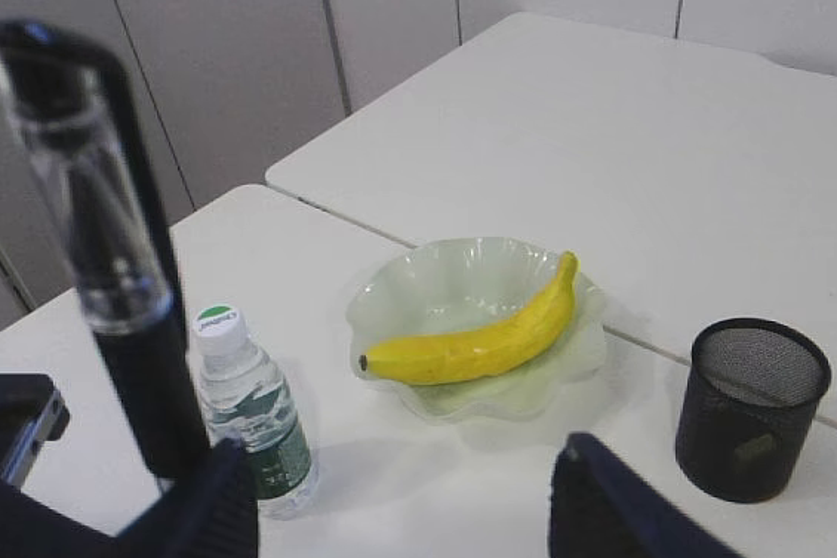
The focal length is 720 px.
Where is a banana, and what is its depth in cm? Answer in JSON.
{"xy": [476, 342], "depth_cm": 61.3}
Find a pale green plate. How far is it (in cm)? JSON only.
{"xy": [582, 364], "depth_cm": 59.2}
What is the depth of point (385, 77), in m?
1.599
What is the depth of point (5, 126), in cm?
119.2
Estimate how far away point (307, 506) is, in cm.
55.3
